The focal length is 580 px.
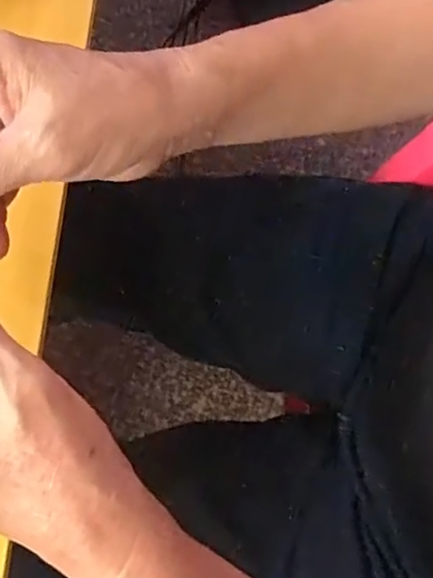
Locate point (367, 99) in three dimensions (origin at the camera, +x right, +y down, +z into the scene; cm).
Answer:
(8.2, -10.5, 32.5)

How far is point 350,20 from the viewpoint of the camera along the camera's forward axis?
286 millimetres

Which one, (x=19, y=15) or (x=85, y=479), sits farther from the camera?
(x=19, y=15)

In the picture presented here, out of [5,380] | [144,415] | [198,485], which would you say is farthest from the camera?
[144,415]

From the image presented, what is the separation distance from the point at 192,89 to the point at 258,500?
31.7 cm

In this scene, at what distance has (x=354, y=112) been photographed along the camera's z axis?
32.7 centimetres

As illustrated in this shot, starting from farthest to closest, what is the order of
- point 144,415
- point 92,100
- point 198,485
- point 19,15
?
point 144,415 > point 198,485 > point 19,15 > point 92,100

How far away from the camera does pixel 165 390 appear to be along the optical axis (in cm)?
83.4

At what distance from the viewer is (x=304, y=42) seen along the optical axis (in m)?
0.275

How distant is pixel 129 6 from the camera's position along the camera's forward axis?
968mm

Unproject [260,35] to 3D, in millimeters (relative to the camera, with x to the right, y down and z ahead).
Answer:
(20, -114, 258)

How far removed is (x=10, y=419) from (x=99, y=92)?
0.125 m

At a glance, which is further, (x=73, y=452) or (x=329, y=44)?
(x=329, y=44)

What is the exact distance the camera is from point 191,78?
239 millimetres

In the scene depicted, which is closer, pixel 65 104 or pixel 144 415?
pixel 65 104

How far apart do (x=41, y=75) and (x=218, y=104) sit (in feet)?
0.253

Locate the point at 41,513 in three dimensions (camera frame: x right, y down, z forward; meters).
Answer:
(-0.060, 0.076, 0.199)

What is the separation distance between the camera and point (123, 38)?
963mm

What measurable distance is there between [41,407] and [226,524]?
0.284 m

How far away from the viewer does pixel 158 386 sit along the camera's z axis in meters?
0.832

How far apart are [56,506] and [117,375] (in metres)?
0.630

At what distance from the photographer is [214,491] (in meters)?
0.449

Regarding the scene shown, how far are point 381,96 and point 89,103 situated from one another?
0.184m
